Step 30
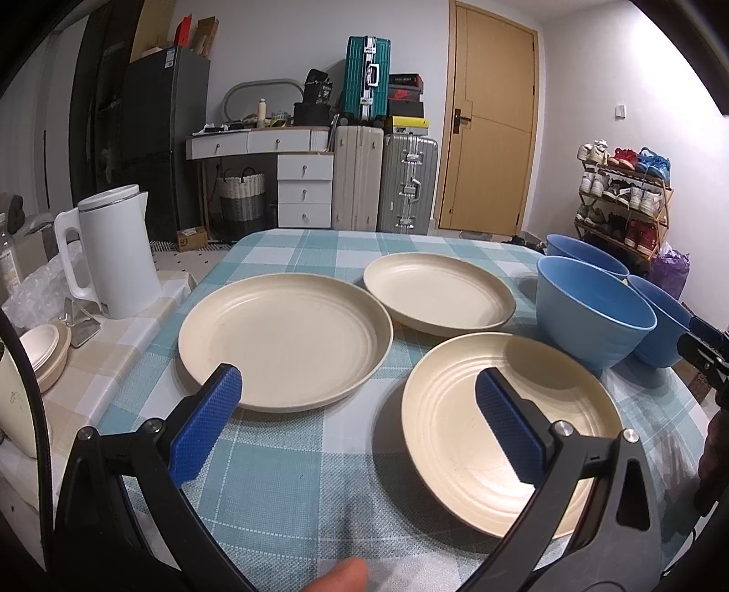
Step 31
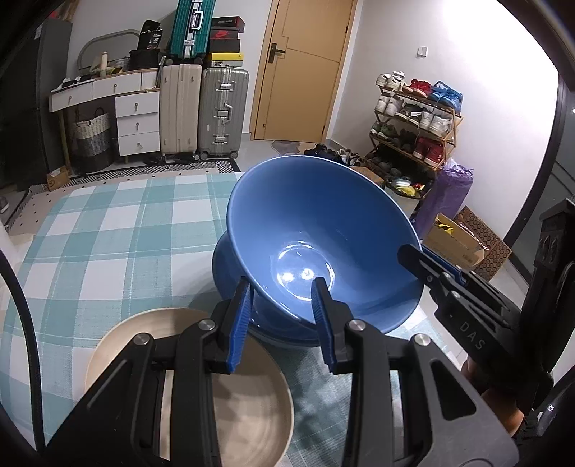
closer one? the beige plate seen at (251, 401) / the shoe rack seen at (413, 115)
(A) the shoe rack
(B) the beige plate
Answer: (B)
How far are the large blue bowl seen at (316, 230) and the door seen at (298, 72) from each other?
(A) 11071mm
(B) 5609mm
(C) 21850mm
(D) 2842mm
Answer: (D)
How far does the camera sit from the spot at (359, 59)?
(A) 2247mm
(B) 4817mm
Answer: (A)
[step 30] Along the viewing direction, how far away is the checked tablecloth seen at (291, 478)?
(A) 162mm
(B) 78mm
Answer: (A)
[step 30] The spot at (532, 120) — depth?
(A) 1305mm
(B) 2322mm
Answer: (B)
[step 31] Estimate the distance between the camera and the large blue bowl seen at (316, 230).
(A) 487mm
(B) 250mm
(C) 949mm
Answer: (B)
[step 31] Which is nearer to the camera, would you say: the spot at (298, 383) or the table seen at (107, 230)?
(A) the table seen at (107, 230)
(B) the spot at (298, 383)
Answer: (B)
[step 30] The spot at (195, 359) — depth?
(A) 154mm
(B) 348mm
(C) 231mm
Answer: (C)
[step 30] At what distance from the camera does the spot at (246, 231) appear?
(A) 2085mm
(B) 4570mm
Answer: (A)
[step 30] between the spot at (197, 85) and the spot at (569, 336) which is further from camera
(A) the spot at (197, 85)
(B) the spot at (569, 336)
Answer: (A)
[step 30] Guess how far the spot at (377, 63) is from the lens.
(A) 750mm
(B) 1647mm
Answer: (B)
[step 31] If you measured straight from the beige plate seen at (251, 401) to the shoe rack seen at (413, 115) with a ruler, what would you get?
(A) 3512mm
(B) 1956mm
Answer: (B)
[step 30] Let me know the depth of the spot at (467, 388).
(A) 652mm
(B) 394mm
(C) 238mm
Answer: (C)
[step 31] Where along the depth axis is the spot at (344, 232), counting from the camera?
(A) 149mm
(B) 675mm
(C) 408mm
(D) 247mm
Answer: (D)
